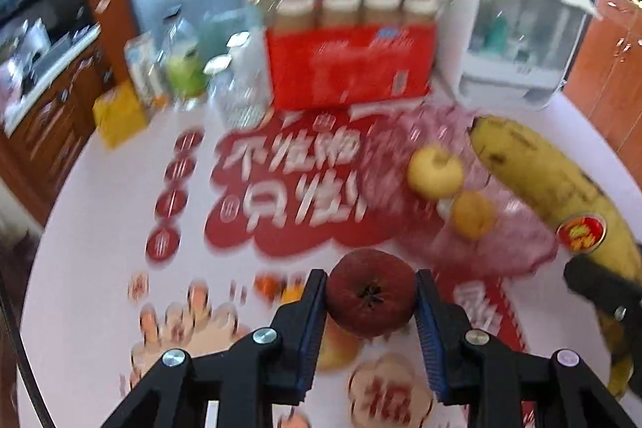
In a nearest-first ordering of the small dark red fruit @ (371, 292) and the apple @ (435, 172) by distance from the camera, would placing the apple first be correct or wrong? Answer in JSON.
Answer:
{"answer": "wrong"}
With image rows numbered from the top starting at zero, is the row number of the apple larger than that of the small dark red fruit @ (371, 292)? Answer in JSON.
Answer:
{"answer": "no"}
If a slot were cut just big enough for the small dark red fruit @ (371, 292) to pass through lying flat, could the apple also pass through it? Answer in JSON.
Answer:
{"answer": "no"}
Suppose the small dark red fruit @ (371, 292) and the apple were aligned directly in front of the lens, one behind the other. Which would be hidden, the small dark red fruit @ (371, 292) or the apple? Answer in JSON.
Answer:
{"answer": "the apple"}
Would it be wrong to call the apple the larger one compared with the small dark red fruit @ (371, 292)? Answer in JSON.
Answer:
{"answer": "no"}
